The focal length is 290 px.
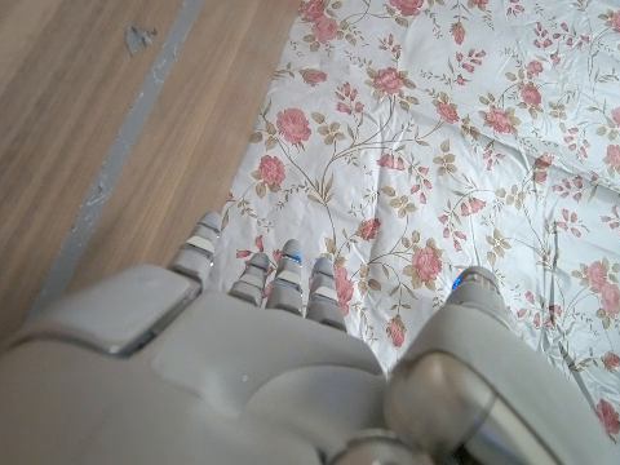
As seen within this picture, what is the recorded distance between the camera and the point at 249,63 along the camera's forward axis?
387mm

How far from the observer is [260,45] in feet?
1.327

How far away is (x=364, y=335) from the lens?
466mm

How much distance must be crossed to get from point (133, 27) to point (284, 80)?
39.4 centimetres

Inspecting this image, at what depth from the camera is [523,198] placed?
0.569 m

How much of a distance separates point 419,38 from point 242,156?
1.434 ft

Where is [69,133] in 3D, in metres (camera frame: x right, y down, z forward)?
(-0.120, -0.045, 0.148)

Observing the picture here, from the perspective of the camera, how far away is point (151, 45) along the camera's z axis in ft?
0.623

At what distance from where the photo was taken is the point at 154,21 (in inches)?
7.31

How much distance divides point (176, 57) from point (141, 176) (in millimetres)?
86

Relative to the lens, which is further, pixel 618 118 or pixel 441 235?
pixel 618 118

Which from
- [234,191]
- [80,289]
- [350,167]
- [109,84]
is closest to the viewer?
[109,84]

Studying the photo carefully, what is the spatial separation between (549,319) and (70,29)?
70.5 cm

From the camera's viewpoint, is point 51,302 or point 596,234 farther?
point 596,234

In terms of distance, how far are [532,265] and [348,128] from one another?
423mm

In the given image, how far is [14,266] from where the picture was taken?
5.45 inches

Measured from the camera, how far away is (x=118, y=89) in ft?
0.563

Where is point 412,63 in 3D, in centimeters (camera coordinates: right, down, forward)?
(20.5, -31.0, 58.1)

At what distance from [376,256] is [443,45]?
0.439 metres

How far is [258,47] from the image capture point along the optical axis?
40.1cm

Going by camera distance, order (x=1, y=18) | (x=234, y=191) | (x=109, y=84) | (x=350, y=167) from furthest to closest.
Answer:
(x=350, y=167) > (x=234, y=191) > (x=109, y=84) > (x=1, y=18)

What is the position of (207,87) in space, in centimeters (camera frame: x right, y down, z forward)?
(-9.9, -12.9, 28.3)

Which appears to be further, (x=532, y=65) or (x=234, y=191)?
(x=532, y=65)
